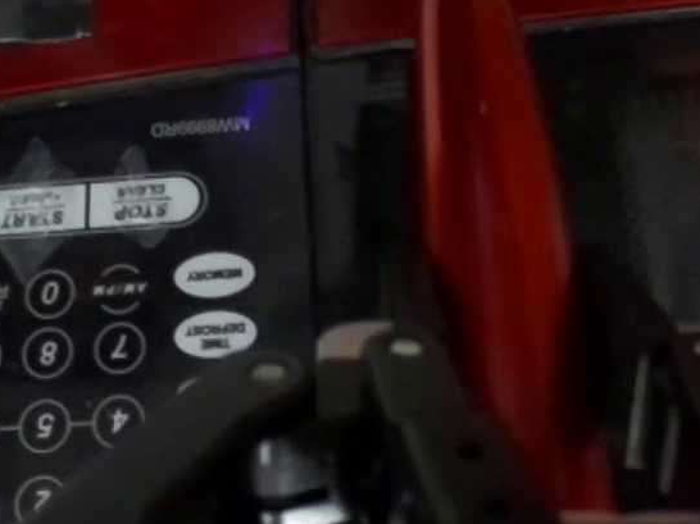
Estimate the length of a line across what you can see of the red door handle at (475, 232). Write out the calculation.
True size ≈ 2.5 cm
Edge pixels: (425, 241), (564, 217)
Size in the image = √((564 - 425)² + (241 - 217)²) = 141 px
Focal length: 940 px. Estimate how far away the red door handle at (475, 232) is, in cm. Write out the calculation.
Depth = focal length · true size / size in the image = 940 · 2.5 / 141 = 16.7 cm
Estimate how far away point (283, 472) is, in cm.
11.7
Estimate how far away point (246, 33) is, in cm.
22.7
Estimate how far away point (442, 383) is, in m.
0.117
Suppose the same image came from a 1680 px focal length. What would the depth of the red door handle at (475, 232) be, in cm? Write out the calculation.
Depth = focal length · true size / size in the image = 1680 · 2.5 / 141 = 29.8 cm
